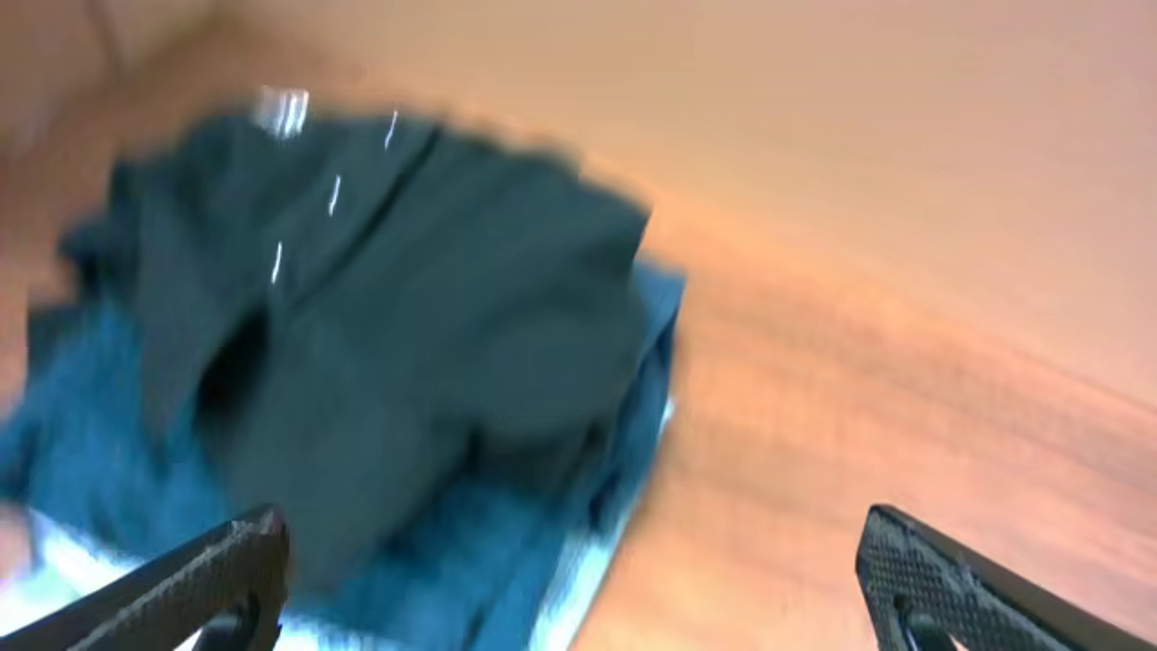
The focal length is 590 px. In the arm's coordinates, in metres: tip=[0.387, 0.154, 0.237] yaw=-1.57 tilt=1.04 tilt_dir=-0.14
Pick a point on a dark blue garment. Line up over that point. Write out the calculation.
Dark blue garment: at (447, 590)
Going straight down, the gripper lands at: (476, 629)
Offset right in the image: about -0.013 m
Offset up in the image: about 0.013 m
Image right, in the arm's axes = (cos(yaw), sin(yaw)) = (cos(-1.57), sin(-1.57)) = (0.001, -1.000)
Image up, in the arm's axes = (-sin(yaw), cos(yaw)) = (1.000, 0.001)
Move = offset right * image right + offset up * image up = -0.013 * (0.001, -1.000) + 0.013 * (1.000, 0.001) = (0.013, 0.013) m
Target = tip + move = (0.387, 0.154) + (0.013, 0.013) = (0.400, 0.167) m
Distance to move = sqrt(0.013^2 + 0.013^2) = 0.018 m
Lined up already (within 0.02 m)? 0.018 < 0.02, so yes
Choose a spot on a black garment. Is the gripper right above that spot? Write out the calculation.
Black garment: at (367, 279)
Going straight down, the gripper lands at: (476, 629)
Offset right in the image: about -0.063 m
Offset up in the image: about 0.130 m
Image right, in the arm's axes = (cos(yaw), sin(yaw)) = (cos(-1.57), sin(-1.57)) = (0.001, -1.000)
Image up, in the arm's axes = (-sin(yaw), cos(yaw)) = (1.000, 0.001)
Move = offset right * image right + offset up * image up = -0.063 * (0.001, -1.000) + 0.130 * (1.000, 0.001) = (0.130, 0.063) m
Target = tip + move = (0.387, 0.154) + (0.130, 0.063) = (0.517, 0.217) m
Distance to move = sqrt(0.130^2 + 0.063^2) = 0.144 m
Lined up (within 0.02 m)? 0.144 >= 0.02, so no
